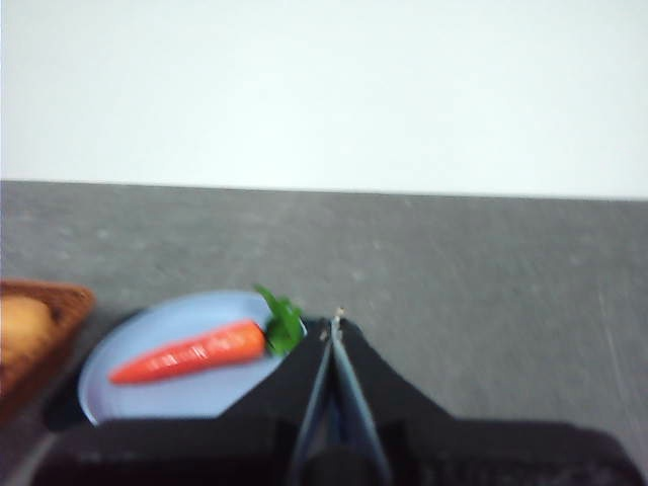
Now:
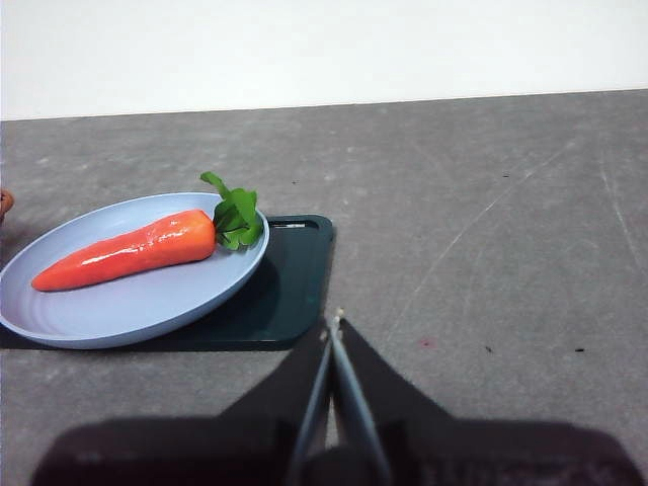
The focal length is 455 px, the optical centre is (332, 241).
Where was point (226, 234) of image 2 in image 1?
[272, 341]
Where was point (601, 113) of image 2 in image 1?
[605, 226]
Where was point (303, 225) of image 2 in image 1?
hidden
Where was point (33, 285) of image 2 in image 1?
[111, 378]
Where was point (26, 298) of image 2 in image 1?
[105, 387]
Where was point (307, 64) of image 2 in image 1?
[341, 157]
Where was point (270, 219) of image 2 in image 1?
[308, 320]
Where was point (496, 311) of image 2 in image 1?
hidden
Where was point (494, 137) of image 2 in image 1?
[506, 244]
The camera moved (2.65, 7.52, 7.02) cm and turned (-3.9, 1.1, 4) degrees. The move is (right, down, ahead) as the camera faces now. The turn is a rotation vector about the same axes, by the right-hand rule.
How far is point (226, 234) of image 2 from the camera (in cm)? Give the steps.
Match in image 1: (272, 341)
Lens distortion: small
Without the rotation = (272, 341) rotated by (3.9, -1.1, -4) degrees = (270, 313)
Shift in y = 313 - 234 = 79 px
Pixels from centre = 313 - 241 = 72 px
Depth = (focal length * move down - pixels from centre * move ahead) / shift = (455 * 7.52 - 72 * 7.02) / 79 = (3421.6 - 505.44) / 79 = 2916.16 / 79 = 36.9 cm
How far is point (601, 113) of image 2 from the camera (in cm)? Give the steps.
Match in image 1: (605, 226)
Lens distortion: small
Without the rotation = (605, 226) rotated by (3.9, -1.1, -4) degrees = (592, 177)
Shift in y = 177 - 113 = 64 px
Pixels from centre = 177 - 241 = -64 px
Depth = (focal length * move down - pixels from centre * move ahead) / shift = (455 * 7.52 - (-64) * 7.02) / 64 = (3421.6 - (-449.28)) / 64 = 3870.88 / 64 = 60.5 cm
